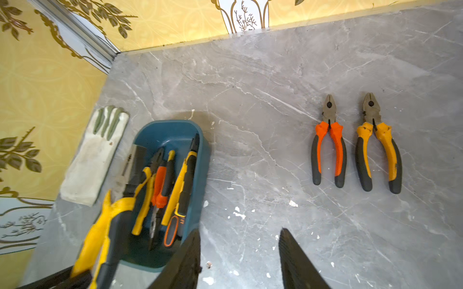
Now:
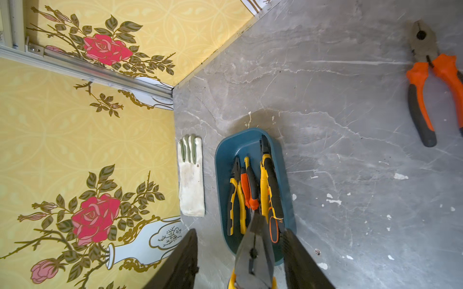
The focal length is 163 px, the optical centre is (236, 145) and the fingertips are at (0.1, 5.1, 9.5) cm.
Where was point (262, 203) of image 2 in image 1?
[170, 201]
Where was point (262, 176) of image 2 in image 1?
[181, 173]
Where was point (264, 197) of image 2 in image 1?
[174, 195]
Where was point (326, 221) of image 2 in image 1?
[226, 234]
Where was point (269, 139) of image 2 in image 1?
[201, 139]
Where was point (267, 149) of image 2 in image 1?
[196, 148]
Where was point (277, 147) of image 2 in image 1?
[206, 150]
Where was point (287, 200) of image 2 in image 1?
[196, 204]
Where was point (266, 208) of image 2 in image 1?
[171, 207]
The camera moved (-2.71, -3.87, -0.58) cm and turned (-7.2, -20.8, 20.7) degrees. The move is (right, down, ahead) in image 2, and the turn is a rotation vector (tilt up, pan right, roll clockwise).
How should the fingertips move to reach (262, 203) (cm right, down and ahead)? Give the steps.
In image 1: (170, 201)
Lens distortion: small
With the camera's turn undone = (170, 201) rotated by (7.2, 20.8, -20.7) degrees = (250, 184)
Disparity in y = 184 - 203 = -19 px
Pixels from centre = 184 - 145 = 39 px
Depth = (focal length · move down - pixels from centre · move ahead) / disparity = (163 · (-3.87) - 39 · (-0.58)) / (-19) = (-630.81 - (-22.62)) / (-19) = -608.19 / (-19) = 32.0 cm
Right of the camera ≈ 5.2 cm
Down from the camera ≈ 10.6 cm
From the fingertips = (right, down, depth) - fingertips = (5.2, 10.6, 32.0) - (0.1, 5.1, 9.5) = (5.1, 5.5, 22.5) cm
Between the fingers? no
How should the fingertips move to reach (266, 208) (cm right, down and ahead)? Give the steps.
In image 1: (171, 207)
Lens distortion: small
With the camera's turn undone = (171, 207) rotated by (7.2, 20.8, -20.7) degrees = (253, 189)
Disparity in y = 189 - 208 = -19 px
Pixels from centre = 189 - 145 = 44 px
Depth = (focal length · move down - pixels from centre · move ahead) / disparity = (163 · (-3.87) - 44 · (-0.58)) / (-19) = (-630.81 - (-25.52)) / (-19) = -605.29 / (-19) = 31.9 cm
Right of the camera ≈ 5.9 cm
Down from the camera ≈ 11.6 cm
From the fingertips = (right, down, depth) - fingertips = (5.9, 11.6, 31.9) - (0.1, 5.1, 9.5) = (5.8, 6.5, 22.4) cm
Between the fingers? no
